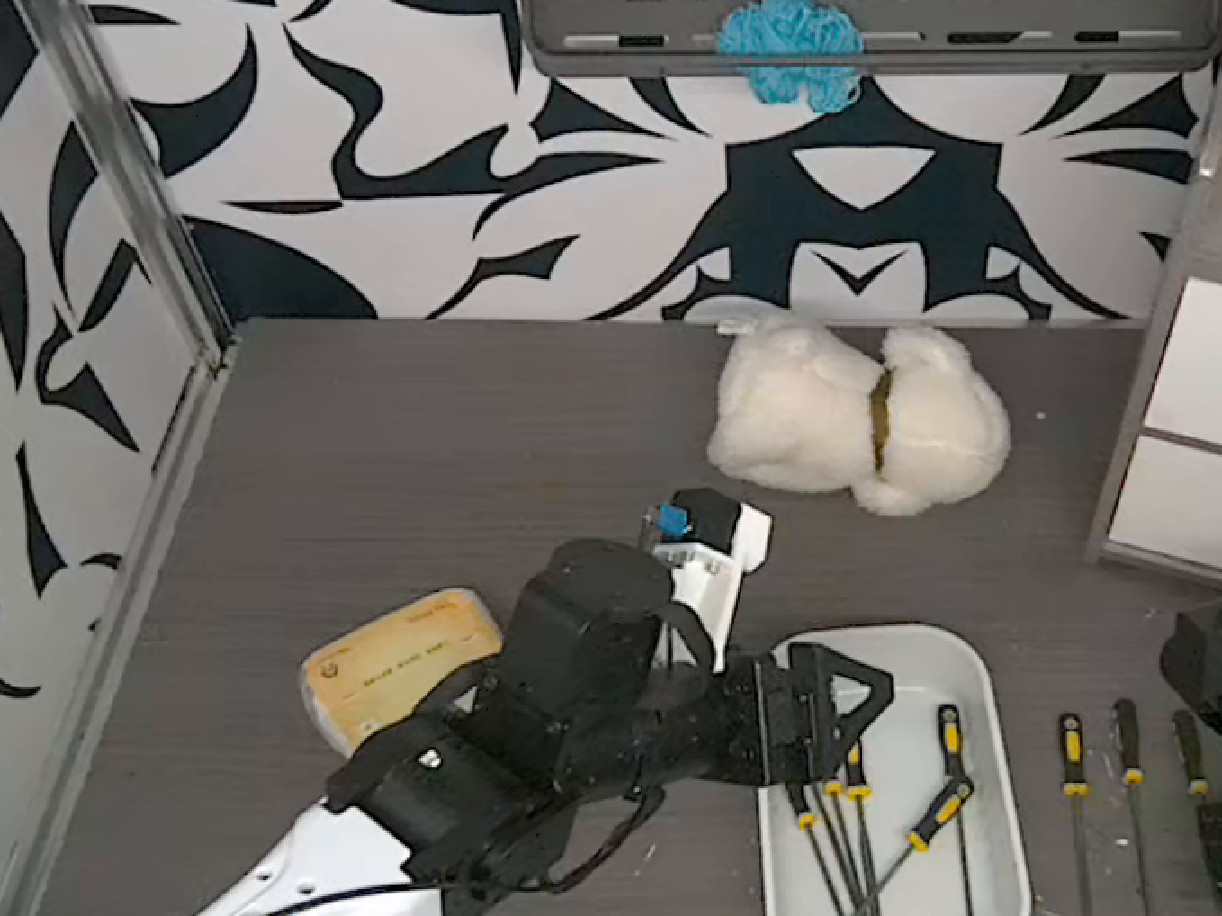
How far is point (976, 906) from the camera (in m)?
0.896
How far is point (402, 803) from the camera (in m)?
0.551
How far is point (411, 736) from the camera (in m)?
0.586
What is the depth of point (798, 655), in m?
0.676
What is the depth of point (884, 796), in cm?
94.3
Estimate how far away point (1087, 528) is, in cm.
104.2
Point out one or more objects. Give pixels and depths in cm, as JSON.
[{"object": "white plush toy", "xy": [909, 427], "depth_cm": 105.0}, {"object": "teal crumpled cloth", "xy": [787, 45], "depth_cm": 92.5}]
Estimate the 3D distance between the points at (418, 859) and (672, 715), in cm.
15.1
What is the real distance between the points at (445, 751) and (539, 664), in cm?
5.2
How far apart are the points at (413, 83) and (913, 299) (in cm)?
47.3
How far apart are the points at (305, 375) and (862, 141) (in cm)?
52.7
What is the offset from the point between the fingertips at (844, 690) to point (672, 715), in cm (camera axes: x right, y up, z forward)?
-8.5, 0.6, -11.1
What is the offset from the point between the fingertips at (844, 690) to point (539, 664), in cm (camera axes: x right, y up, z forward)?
-13.4, 4.0, -18.0
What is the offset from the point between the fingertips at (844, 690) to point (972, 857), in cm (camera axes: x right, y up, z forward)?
9.0, -13.9, 16.0
